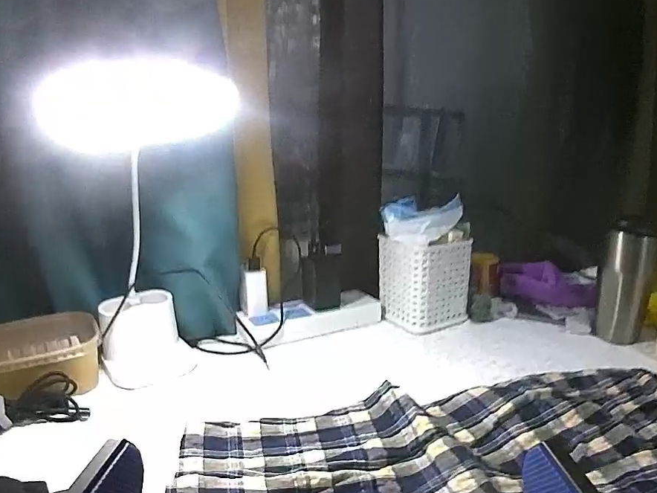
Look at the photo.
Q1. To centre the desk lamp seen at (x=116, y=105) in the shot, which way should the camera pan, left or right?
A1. left

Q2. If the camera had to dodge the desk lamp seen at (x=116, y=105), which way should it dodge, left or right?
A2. right

